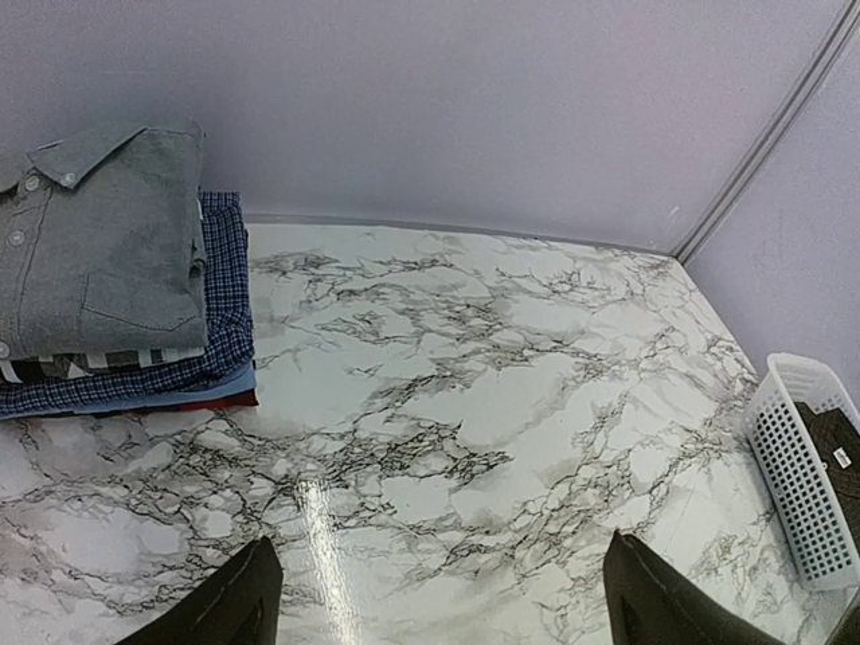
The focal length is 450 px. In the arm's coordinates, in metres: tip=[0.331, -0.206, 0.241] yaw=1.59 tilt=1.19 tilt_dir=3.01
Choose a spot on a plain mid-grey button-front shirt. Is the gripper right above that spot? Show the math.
Plain mid-grey button-front shirt: pixel (101, 242)
Going straight down, the gripper lands at: (328, 629)
Offset right in the image ≈ -0.195 m
Offset up in the image ≈ 0.178 m
Image right, in the arm's axes = (cos(yaw), sin(yaw)) = (cos(1.59), sin(1.59)) = (-0.019, 1.000)
Image up, in the arm's axes = (-sin(yaw), cos(yaw)) = (-1.000, -0.019)
Move = offset right × image right + offset up × image up = -0.195 × (-0.019, 1.000) + 0.178 × (-1.000, -0.019) = (-0.174, -0.198) m
Target = tip + move = (0.331, -0.206) + (-0.174, -0.198) = (0.157, -0.404) m
Length of the move = √((-0.174)² + (-0.198)²) = 0.264 m
Lined up (within 0.02 m)? 0.264 ≥ 0.02, so no
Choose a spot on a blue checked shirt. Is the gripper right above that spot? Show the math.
Blue checked shirt: pixel (222, 316)
Going straight down, the gripper lands at: (328, 629)
Offset right in the image ≈ -0.114 m
Offset up in the image ≈ 0.201 m
Image right, in the arm's axes = (cos(yaw), sin(yaw)) = (cos(1.59), sin(1.59)) = (-0.019, 1.000)
Image up, in the arm's axes = (-sin(yaw), cos(yaw)) = (-1.000, -0.019)
Move = offset right × image right + offset up × image up = -0.114 × (-0.019, 1.000) + 0.201 × (-1.000, -0.019) = (-0.199, -0.118) m
Target = tip + move = (0.331, -0.206) + (-0.199, -0.118) = (0.132, -0.324) m
Length of the move = √((-0.199)² + (-0.118)²) = 0.231 m
Lined up (within 0.02 m)? 0.231 ≥ 0.02, so no
